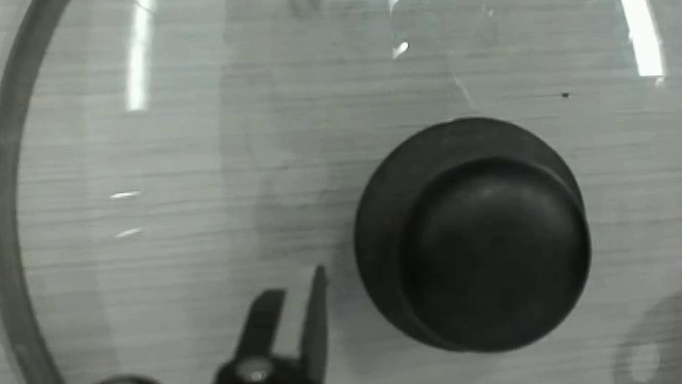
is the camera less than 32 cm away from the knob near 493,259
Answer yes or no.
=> Yes
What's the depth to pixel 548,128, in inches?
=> 8.7
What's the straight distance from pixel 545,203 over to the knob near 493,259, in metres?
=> 0.017
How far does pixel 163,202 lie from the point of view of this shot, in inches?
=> 8.6
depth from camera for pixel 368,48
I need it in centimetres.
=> 21.5
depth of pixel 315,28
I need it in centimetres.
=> 21.3
